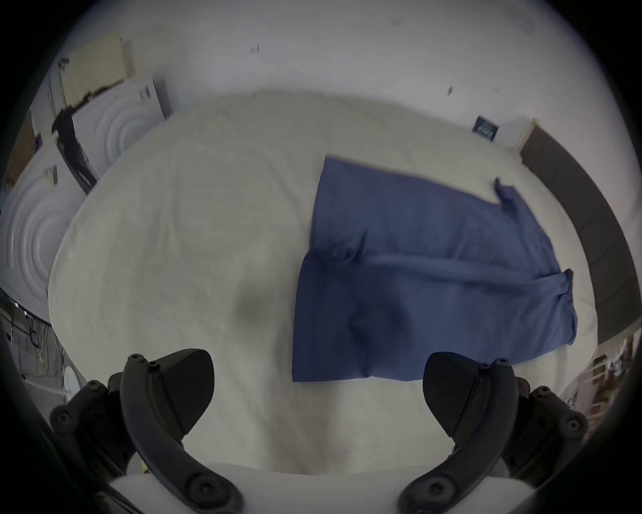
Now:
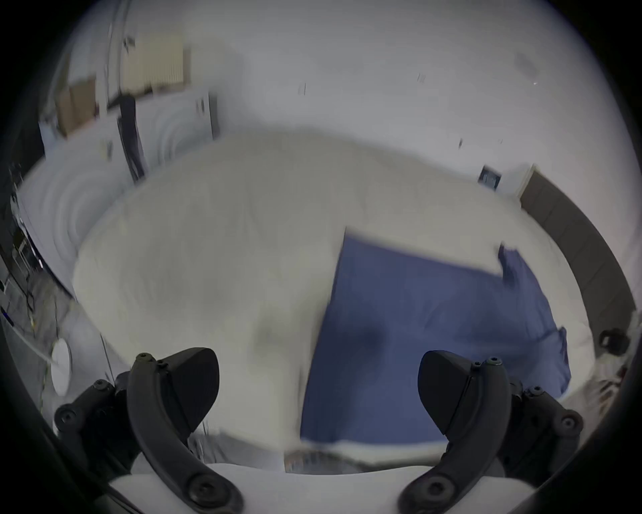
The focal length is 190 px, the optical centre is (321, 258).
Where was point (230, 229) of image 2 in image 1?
[155, 241]
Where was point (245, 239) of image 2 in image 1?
[169, 254]
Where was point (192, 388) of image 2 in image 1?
on the gripper
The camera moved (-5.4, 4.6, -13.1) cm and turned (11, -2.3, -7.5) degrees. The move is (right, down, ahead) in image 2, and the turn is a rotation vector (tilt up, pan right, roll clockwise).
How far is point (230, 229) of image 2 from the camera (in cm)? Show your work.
In image 1: (155, 241)
Lens distortion: too large to triangulate
Depth ≈ 36.2 cm
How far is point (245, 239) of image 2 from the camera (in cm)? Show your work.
In image 1: (169, 254)
Lens distortion: too large to triangulate
Depth ≈ 34.8 cm
